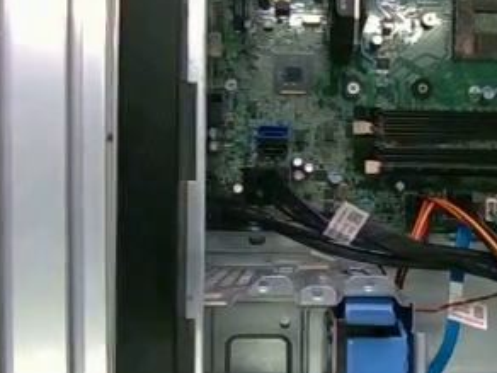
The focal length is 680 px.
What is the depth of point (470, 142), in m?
0.37
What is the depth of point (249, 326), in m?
0.38
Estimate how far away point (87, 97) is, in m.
0.38
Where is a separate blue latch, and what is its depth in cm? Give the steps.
Position in the image: (375, 343)
Endpoints: (346, 355), (407, 355)
Span in pixels = 407 - 346 = 61 px
Physical span: about 2.1 cm
Distance from the camera = focal length * physical span / span in pixels = 680 * 2.1 / 61 = 23.4 cm
